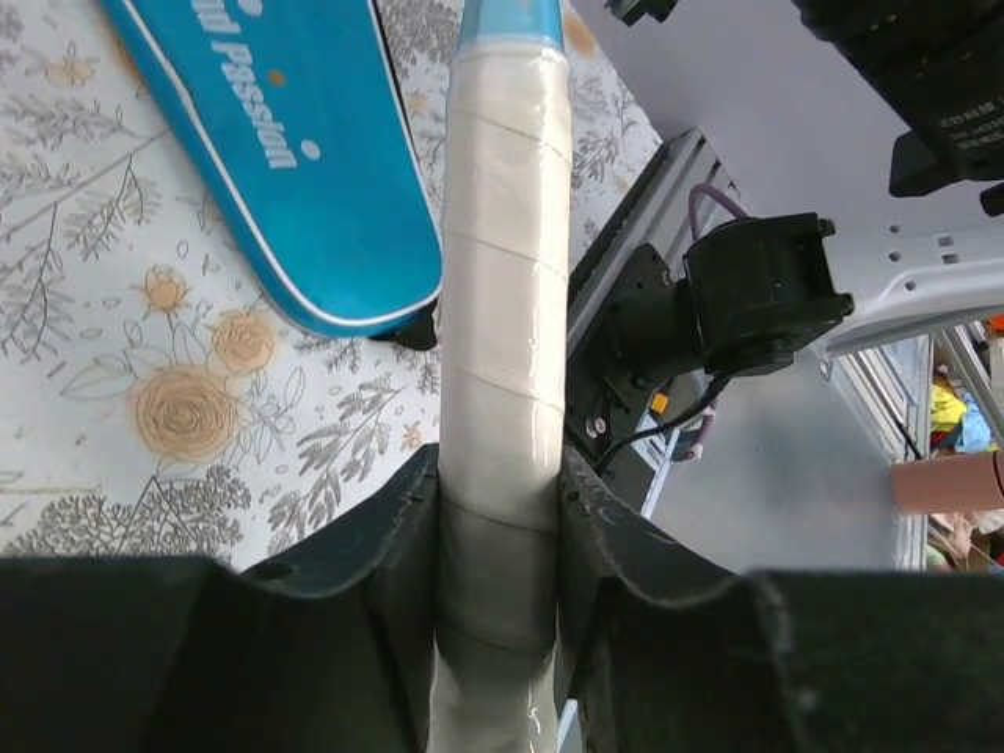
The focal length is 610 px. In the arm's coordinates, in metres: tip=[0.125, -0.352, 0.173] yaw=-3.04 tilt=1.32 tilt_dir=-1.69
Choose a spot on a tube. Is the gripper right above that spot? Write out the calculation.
Tube: at (507, 210)
Where the gripper would land: (262, 528)
Error right in the image ≈ -0.029 m, after correcting for the viewing angle (in raw pixels, the point is right of the landing spot)
Error up in the image ≈ 0.037 m
Image right, in the arm's axes = (cos(yaw), sin(yaw)) = (cos(-3.04), sin(-3.04)) = (-0.995, -0.101)
Image up, in the arm's axes = (-sin(yaw), cos(yaw)) = (0.101, -0.995)
Move = error right × image right + error up × image up = -0.029 × (-0.995, -0.101) + 0.037 × (0.101, -0.995) = (0.033, -0.034) m
Target = tip + move = (0.125, -0.352) + (0.033, -0.034) = (0.158, -0.386) m
Distance to move = √(0.033² + (-0.034)²) = 0.047 m
Lined up (within 0.02 m)? 0.047 ≥ 0.02, so no
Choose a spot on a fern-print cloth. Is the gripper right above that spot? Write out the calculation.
Fern-print cloth: at (176, 422)
Where the gripper would land: (262, 528)
Error right in the image ≈ -0.042 m
Error up in the image ≈ 0.038 m
Image right, in the arm's axes = (cos(yaw), sin(yaw)) = (cos(-3.04), sin(-3.04)) = (-0.995, -0.101)
Image up, in the arm's axes = (-sin(yaw), cos(yaw)) = (0.101, -0.995)
Move = error right × image right + error up × image up = -0.042 × (-0.995, -0.101) + 0.038 × (0.101, -0.995) = (0.046, -0.034) m
Target = tip + move = (0.125, -0.352) + (0.046, -0.034) = (0.171, -0.386) m
Distance to move = √(0.046² + (-0.034)²) = 0.057 m
Lined up (within 0.02 m)? 0.057 ≥ 0.02, so no
